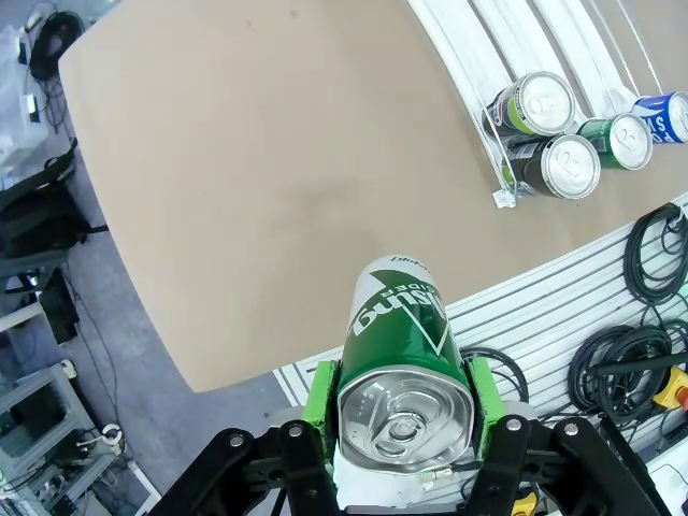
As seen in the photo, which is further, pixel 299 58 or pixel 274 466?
pixel 299 58

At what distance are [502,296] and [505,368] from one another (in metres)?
0.133

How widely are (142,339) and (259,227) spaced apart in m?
1.428

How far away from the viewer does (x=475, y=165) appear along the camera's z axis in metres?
0.426

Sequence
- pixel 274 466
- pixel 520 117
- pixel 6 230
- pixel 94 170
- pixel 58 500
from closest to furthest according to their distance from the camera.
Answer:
pixel 274 466 < pixel 520 117 < pixel 94 170 < pixel 6 230 < pixel 58 500

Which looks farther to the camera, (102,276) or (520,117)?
(102,276)

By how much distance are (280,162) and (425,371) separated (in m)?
0.387

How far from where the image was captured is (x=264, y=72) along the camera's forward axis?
429 mm

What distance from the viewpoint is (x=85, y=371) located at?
169.3 centimetres

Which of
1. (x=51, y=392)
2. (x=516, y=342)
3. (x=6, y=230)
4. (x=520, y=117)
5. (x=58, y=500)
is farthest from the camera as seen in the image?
(x=51, y=392)

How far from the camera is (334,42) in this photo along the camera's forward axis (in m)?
0.412

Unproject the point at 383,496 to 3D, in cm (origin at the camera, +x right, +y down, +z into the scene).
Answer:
(5.9, 34.4, 50.2)

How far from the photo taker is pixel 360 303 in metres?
0.176

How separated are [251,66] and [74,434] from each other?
6.876 ft

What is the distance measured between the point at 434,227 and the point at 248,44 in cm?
32.2

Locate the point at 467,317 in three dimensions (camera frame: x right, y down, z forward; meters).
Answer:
(0.206, 0.091, 0.622)

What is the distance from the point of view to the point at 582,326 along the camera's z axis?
0.600 m

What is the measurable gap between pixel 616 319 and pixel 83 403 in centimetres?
238.5

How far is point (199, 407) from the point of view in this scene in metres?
1.621

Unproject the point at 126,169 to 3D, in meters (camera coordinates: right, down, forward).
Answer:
(-0.304, -0.131, 0.477)

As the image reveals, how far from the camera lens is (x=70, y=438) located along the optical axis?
1.567 m

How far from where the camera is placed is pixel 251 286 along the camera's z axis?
1.620 feet

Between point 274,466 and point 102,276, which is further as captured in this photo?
point 102,276
